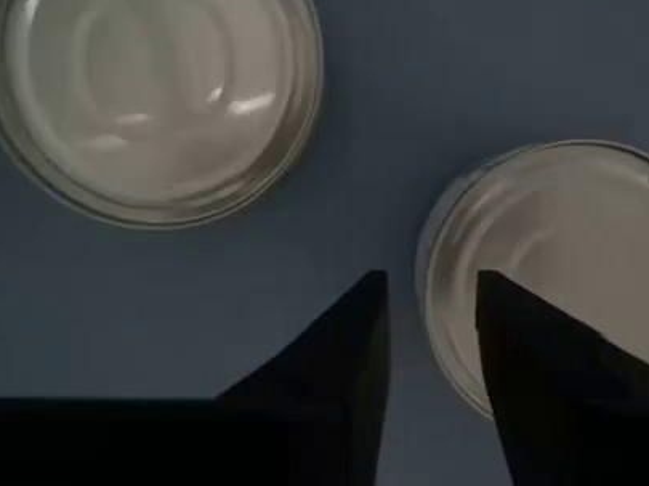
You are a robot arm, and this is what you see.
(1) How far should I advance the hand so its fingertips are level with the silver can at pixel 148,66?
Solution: 0.042 meters
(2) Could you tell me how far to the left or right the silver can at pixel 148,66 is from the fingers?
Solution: Left: 0.071 meters
